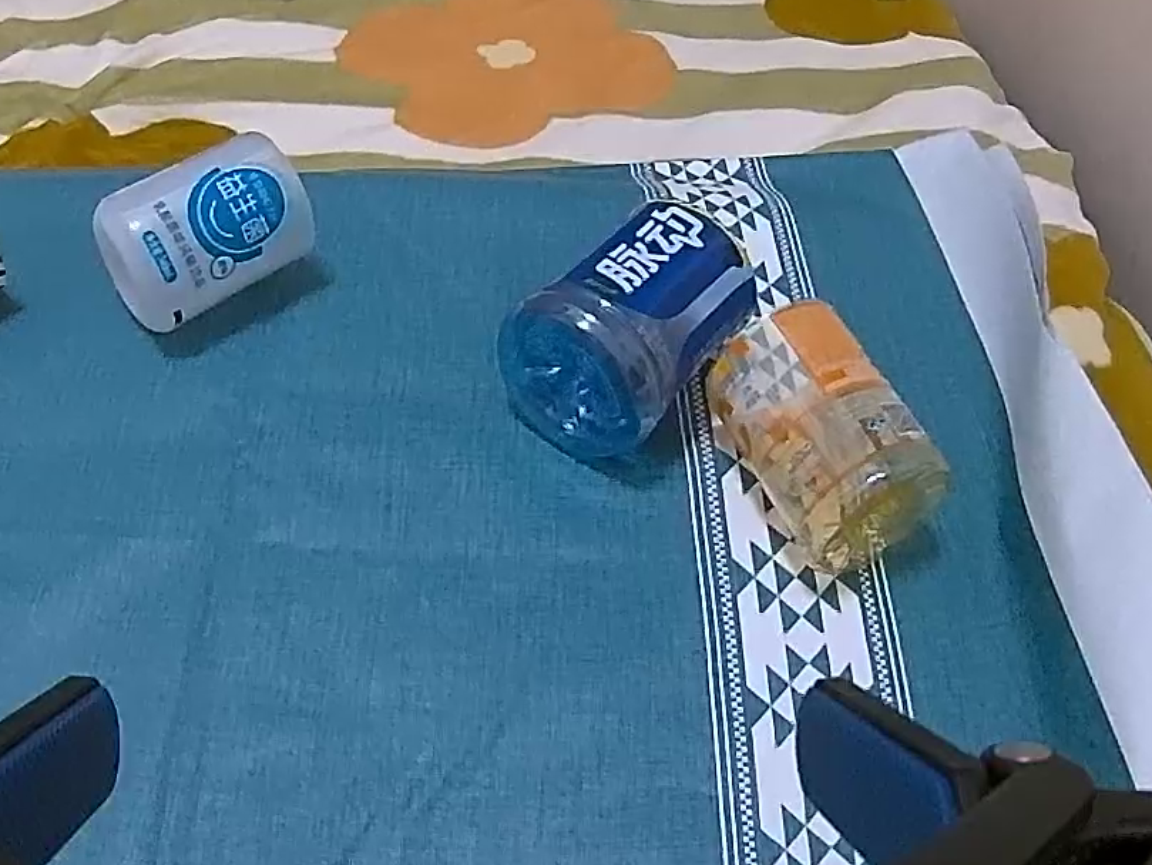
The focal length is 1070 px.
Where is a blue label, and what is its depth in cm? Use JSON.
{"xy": [231, 205], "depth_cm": 40.2}
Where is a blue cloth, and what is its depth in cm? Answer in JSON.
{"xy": [405, 656], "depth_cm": 34.2}
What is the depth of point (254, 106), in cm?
86.0
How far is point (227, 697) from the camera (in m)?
0.33
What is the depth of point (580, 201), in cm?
49.0
